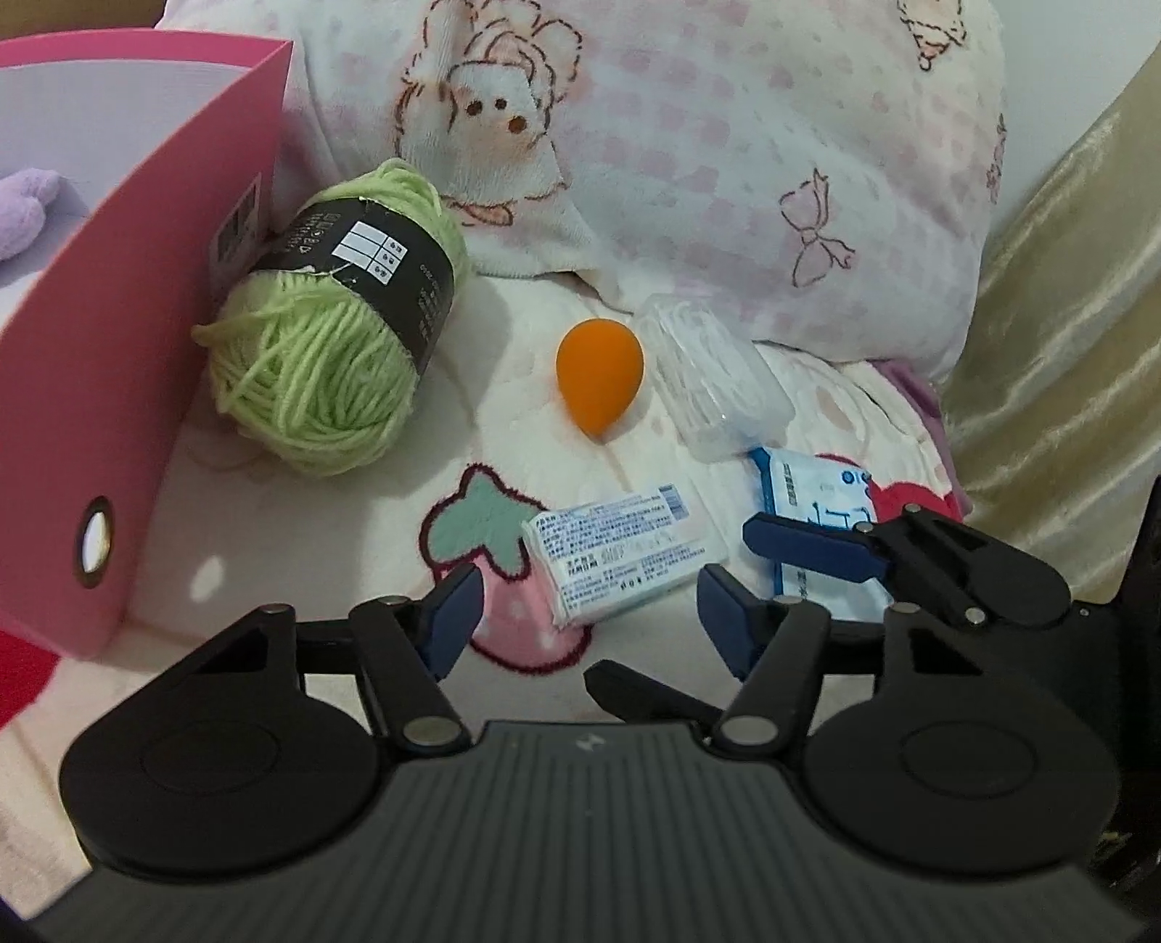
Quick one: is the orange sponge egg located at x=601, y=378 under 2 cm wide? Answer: No.
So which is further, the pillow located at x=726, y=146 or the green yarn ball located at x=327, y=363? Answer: pillow
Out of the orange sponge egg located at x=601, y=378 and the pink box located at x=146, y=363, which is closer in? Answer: pink box
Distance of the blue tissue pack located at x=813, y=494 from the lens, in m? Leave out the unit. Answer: 0.244
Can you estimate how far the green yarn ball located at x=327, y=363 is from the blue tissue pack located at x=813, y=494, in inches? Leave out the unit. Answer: 8.5
